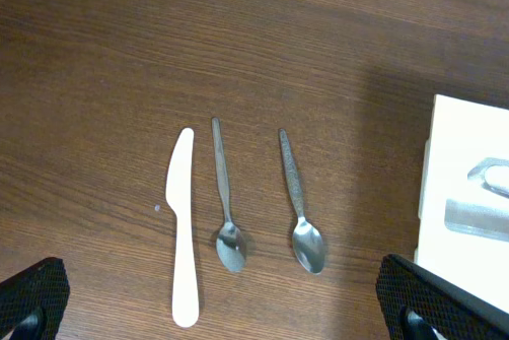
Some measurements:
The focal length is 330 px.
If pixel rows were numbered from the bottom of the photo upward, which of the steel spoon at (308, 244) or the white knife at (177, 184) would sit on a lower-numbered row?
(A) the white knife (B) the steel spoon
(B) the steel spoon
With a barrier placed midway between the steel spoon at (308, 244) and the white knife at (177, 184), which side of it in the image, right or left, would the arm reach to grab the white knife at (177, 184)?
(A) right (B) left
(B) left
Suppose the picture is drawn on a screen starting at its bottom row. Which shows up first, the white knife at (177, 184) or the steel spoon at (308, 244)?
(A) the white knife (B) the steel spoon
(B) the steel spoon
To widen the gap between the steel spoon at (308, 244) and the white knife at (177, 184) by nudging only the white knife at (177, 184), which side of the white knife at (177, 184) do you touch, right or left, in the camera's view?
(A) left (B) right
(B) right
